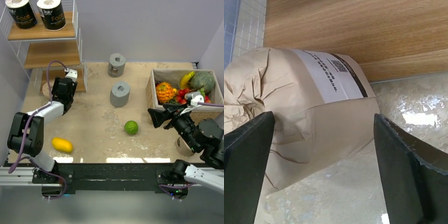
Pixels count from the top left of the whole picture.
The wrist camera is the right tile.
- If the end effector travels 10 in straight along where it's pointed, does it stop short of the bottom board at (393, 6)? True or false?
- false
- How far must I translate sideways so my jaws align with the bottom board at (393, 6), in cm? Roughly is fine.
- right 7 cm
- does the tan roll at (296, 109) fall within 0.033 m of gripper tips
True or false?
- true
